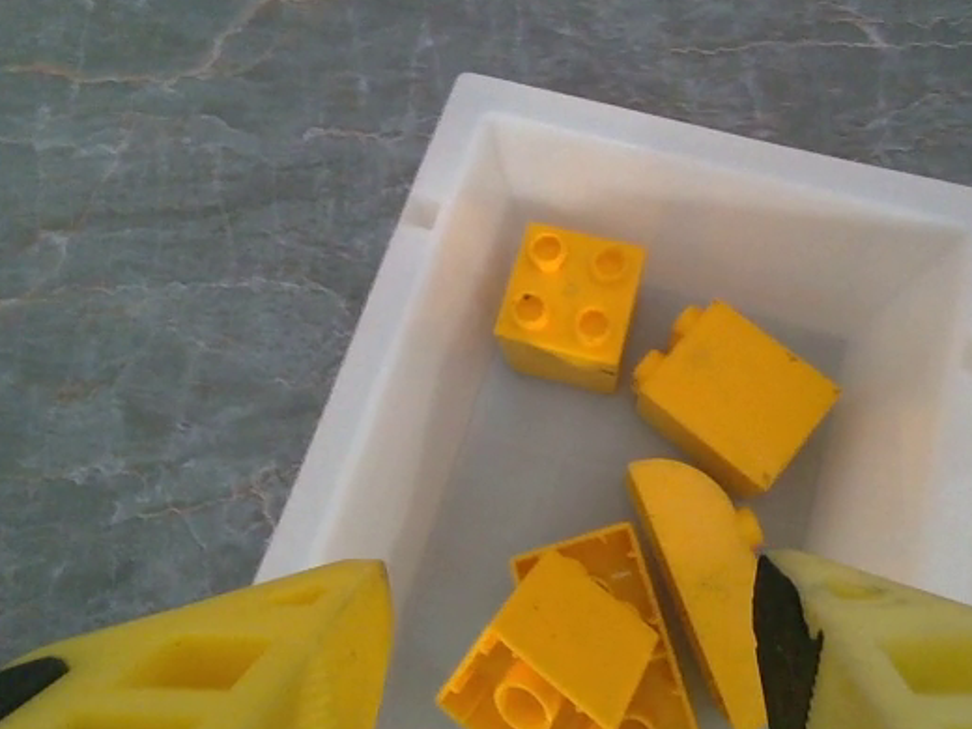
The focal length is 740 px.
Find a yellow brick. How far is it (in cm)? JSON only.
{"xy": [569, 301], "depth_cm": 18.1}
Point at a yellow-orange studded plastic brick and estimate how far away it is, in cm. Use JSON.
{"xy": [548, 679], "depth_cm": 15.0}
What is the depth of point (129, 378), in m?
0.229
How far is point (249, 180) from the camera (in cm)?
24.7
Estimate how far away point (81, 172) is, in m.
0.253
